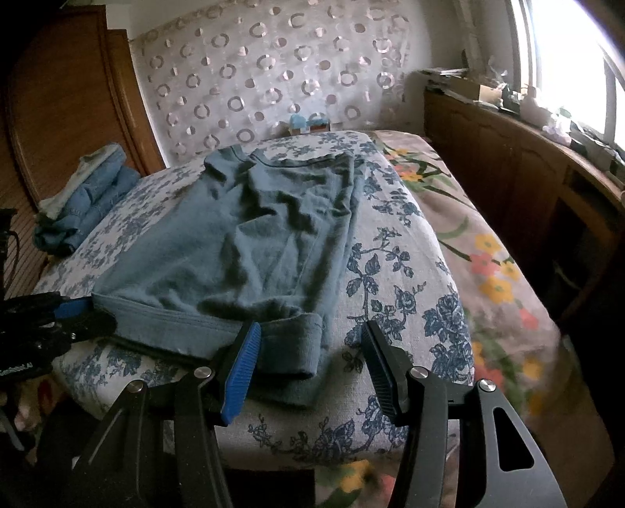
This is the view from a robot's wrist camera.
**Length of the straight line joining the floral bedspread at pixel <390, 273> and the point at <352, 335> (millimetres)? No need to be exact.**
Between the floral bedspread at pixel <390, 273> and the point at <352, 335>, the distance is 54 millimetres.

**Check which of the floral bedspread at pixel <390, 273> and the point at <414, 359> is farther from the camera.**
For the floral bedspread at pixel <390, 273> versus the point at <414, 359>, the deeper object is the floral bedspread at pixel <390, 273>.

**How much distance separates the camera from the point at <412, 187> (millimetres)? No need to be exact.**
The camera sees the point at <412, 187> at a depth of 738 millimetres.

**Could you check which is nearer to the camera, the point at <357, 102> or the point at <215, 172>?**
The nearer to the camera, of the point at <357, 102> and the point at <215, 172>, is the point at <215, 172>.

**Tell me the distance between the camera and the point at <352, 335>. [millimetres] No need to be exact.**
From the lens, the point at <352, 335> is about 130 millimetres away.

**Okay, the point at <202, 330> versus the point at <247, 248>: which one's closer to the camera?**
In this photo, of the point at <202, 330> and the point at <247, 248>, the one closer to the camera is the point at <202, 330>.

